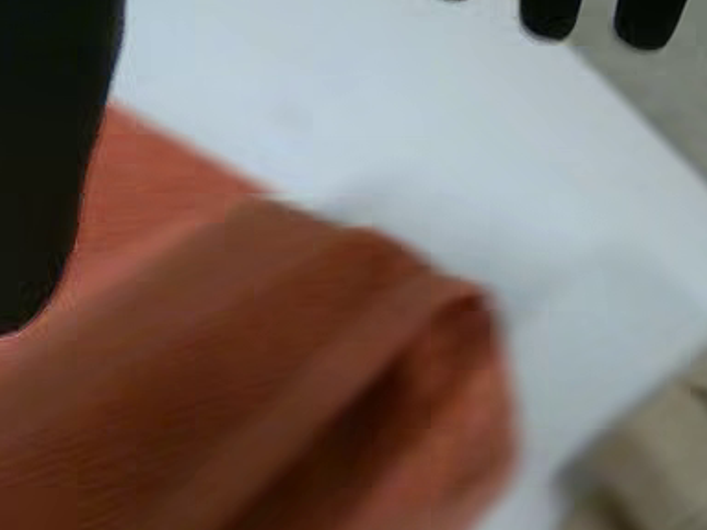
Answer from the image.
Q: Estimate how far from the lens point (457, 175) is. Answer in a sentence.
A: Point (457, 175) sits about 14.3 in away.
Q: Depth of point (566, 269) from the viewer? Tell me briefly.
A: 14.4 in.
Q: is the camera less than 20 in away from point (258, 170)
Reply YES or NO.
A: YES
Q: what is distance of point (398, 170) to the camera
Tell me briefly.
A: 13.7 in from the camera.
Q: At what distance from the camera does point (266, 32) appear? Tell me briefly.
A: Approximately 13.8 in.
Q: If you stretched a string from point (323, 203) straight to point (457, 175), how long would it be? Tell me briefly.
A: Roughly 3.1 in in a straight line.
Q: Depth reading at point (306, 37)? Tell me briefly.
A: Looks like 14.2 in.
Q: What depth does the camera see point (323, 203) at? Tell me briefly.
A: Depth: 12.6 in.
